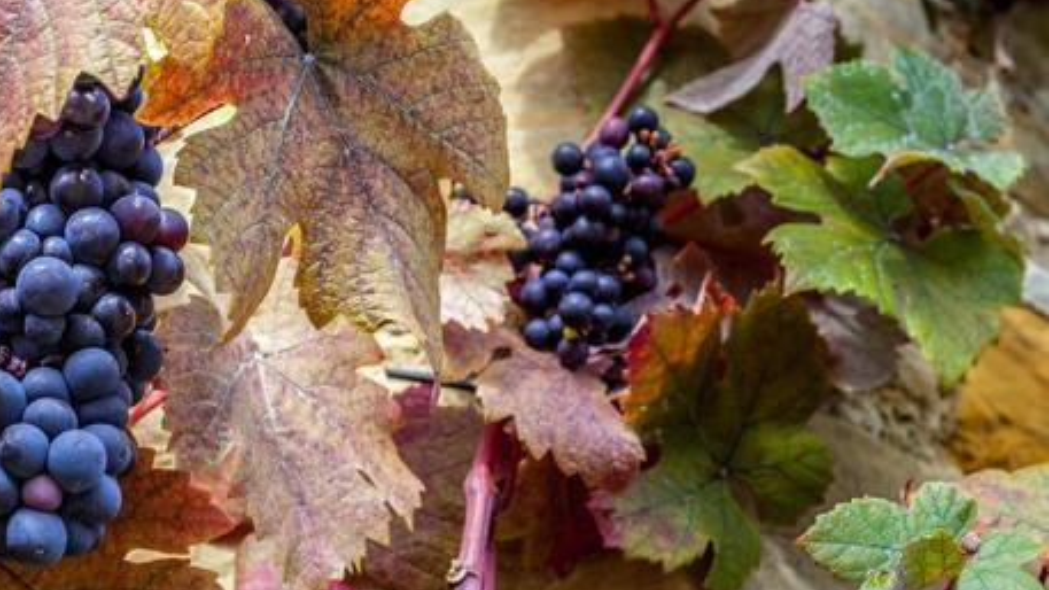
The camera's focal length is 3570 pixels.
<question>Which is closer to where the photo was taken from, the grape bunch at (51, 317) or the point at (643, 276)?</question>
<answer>The grape bunch at (51, 317).</answer>
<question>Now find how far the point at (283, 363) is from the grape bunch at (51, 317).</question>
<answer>Approximately 14.3 centimeters.</answer>
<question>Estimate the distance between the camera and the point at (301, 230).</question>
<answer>Approximately 108.3 centimeters.</answer>
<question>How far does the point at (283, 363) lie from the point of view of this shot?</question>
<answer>Approximately 117.6 centimeters.</answer>
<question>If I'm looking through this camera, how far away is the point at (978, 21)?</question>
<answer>Approximately 155.3 centimeters.</answer>
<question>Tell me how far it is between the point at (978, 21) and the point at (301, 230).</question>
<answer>Approximately 56.9 centimeters.</answer>
